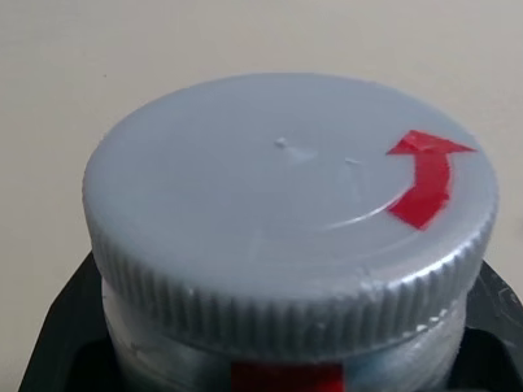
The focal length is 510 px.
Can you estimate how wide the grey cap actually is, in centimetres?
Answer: approximately 5.4 cm
